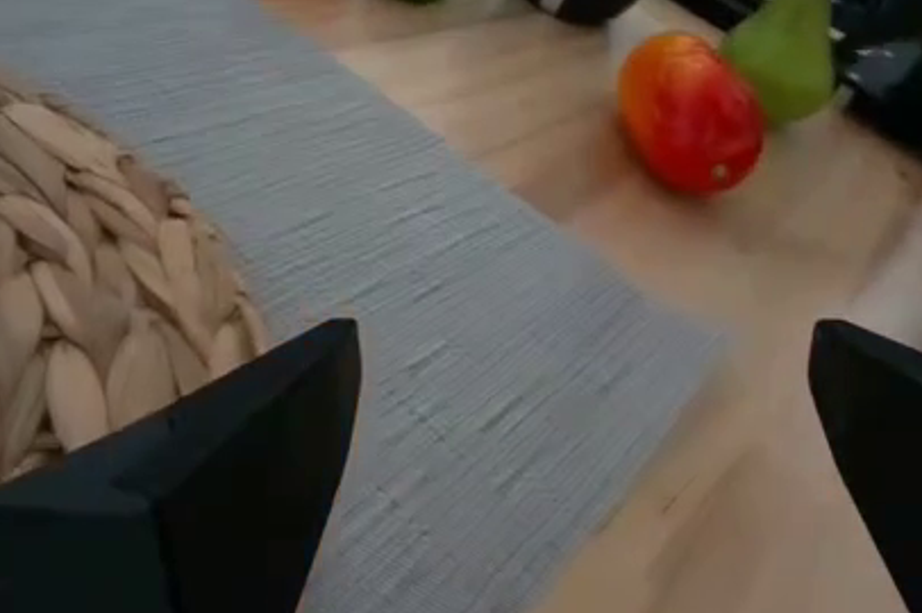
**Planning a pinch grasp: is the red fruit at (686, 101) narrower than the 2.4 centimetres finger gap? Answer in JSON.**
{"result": false}

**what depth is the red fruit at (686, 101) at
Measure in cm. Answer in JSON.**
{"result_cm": 34.7}

